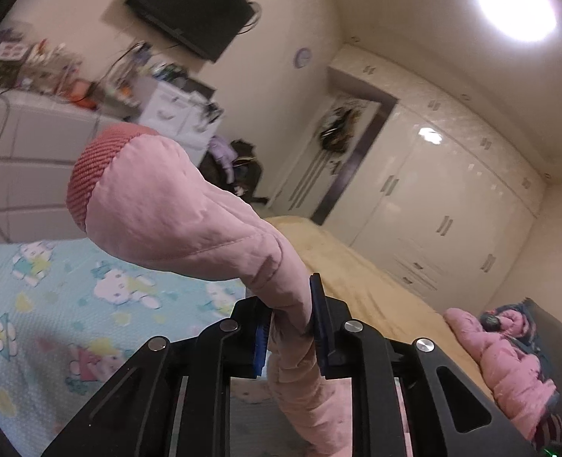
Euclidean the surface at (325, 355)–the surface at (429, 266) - 275 cm
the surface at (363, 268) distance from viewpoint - 138 cm
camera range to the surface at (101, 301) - 27 cm
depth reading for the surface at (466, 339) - 103 cm
